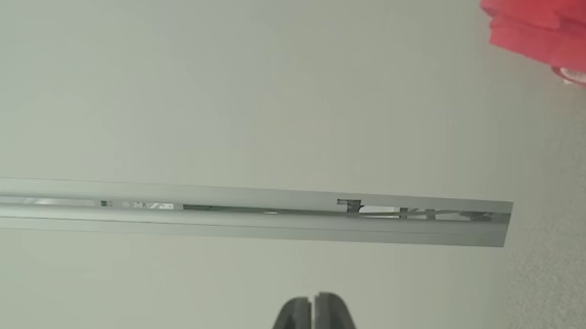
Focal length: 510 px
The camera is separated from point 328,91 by 704 millimetres.
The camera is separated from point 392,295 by 752 millimetres.
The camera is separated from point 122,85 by 722 millimetres.
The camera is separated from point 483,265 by 729 millimetres.
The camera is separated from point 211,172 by 740 millimetres.
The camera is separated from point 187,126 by 728 millimetres.
